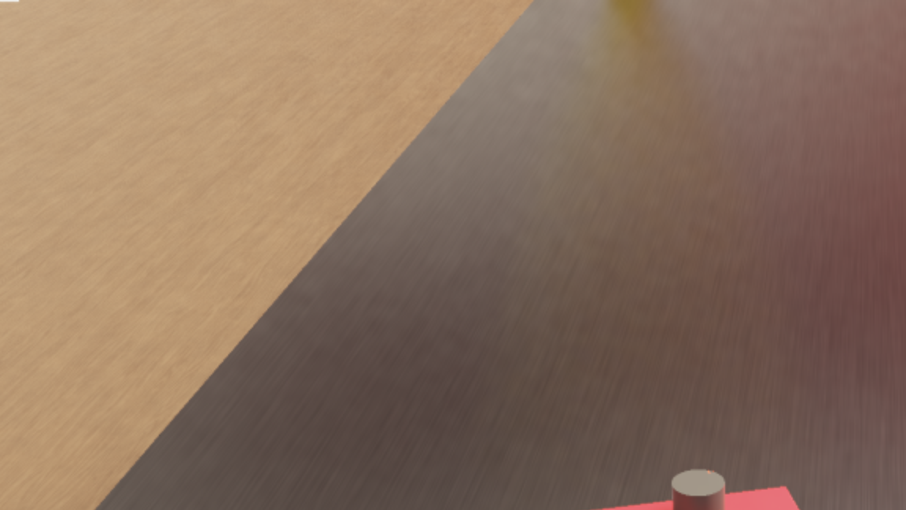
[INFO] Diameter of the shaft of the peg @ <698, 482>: 0.021 m
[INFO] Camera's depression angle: 21°
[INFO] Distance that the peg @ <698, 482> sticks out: 0.017 m
